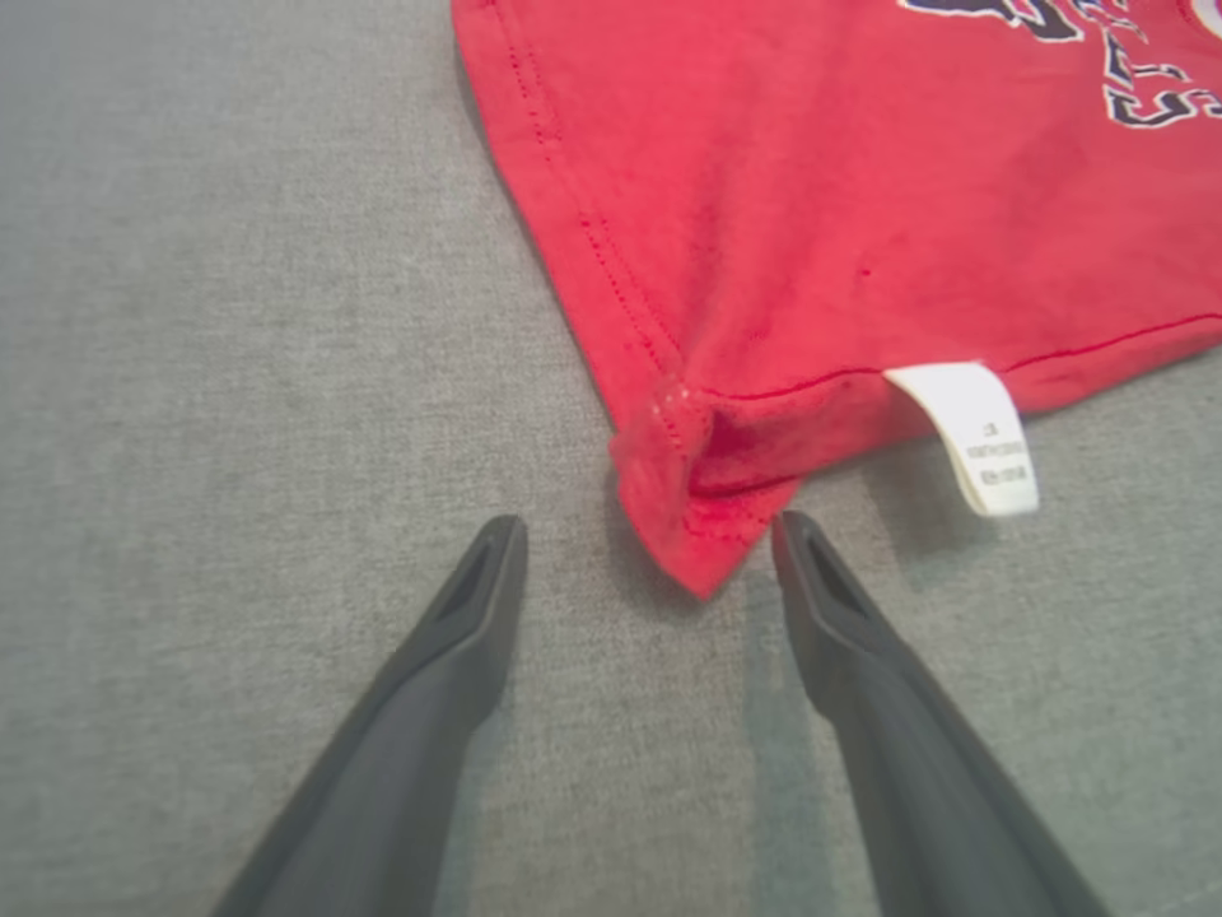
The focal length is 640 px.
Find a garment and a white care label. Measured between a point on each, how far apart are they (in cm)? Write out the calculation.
Garment: pixel (1031, 186), depth: about 16.8 cm
White care label: pixel (957, 390), depth: about 11.0 cm
Gap across the image: about 7.7 cm
Depth gap = 16.8 - 11.0 = 5.8 cm
Total distance = sqrt(gap across the image^2 + depth gap^2) = sqrt(7.7^2 + 5.8^2) = 9.6 cm
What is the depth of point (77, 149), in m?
0.147
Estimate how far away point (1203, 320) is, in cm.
15.4
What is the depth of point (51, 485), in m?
0.103
